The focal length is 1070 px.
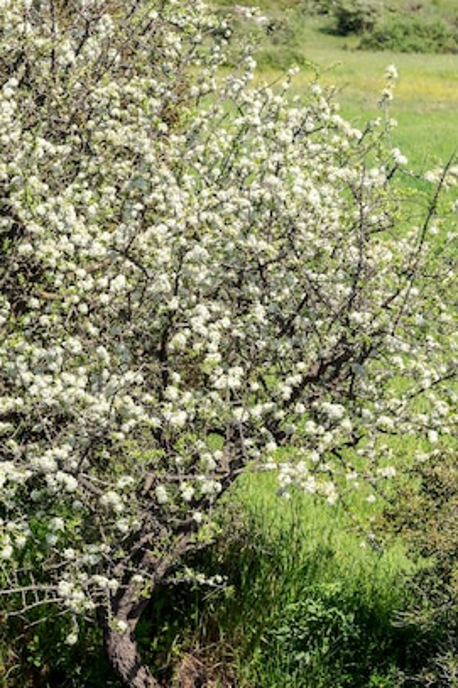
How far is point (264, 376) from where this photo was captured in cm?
667

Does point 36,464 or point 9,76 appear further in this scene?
point 9,76

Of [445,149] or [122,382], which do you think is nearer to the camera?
[122,382]

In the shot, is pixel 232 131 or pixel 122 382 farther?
pixel 232 131

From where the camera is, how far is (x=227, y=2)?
60318 millimetres

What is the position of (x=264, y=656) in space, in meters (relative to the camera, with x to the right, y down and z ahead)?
(0.28, 2.50, 8.52)

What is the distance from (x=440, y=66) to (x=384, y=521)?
45.9 meters

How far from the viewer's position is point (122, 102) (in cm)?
843

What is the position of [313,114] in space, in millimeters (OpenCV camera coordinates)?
(625, -1704, 7920)

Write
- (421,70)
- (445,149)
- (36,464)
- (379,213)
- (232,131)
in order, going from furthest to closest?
(421,70) → (445,149) → (232,131) → (379,213) → (36,464)

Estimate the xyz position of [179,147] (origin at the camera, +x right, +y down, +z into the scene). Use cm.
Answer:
(-36, -144, 783)

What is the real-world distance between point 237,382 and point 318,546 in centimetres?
392

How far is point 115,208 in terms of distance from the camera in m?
7.17

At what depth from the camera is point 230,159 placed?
7753 millimetres

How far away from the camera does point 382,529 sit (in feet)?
24.5

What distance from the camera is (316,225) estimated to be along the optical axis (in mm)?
7006

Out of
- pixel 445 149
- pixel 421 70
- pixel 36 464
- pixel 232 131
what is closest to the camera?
pixel 36 464

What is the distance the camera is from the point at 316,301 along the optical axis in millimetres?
6820

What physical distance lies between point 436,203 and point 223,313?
1.51 metres

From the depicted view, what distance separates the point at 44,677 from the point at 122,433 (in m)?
3.26

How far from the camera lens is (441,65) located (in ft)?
168

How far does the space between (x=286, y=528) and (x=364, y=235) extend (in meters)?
3.89

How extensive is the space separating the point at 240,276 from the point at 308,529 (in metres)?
3.64
